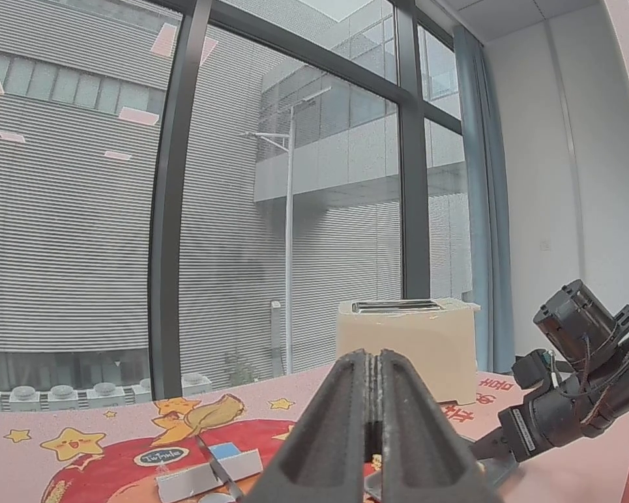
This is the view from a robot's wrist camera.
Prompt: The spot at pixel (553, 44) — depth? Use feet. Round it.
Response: 7

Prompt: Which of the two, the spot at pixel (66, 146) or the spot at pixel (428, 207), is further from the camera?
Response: spot at pixel (428, 207)

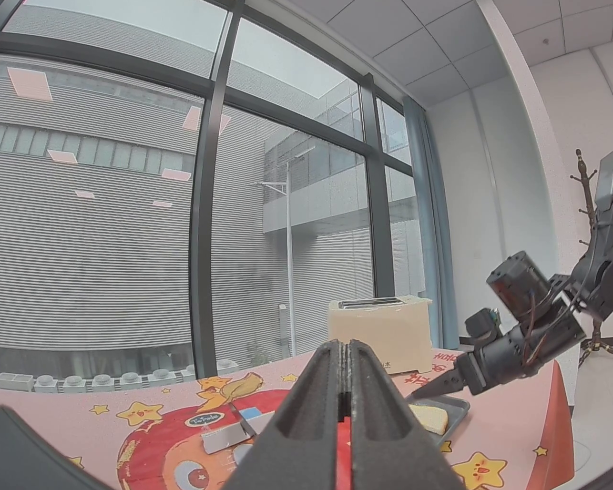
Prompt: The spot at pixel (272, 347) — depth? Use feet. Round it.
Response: 5

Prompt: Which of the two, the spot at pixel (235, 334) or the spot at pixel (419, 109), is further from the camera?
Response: spot at pixel (419, 109)

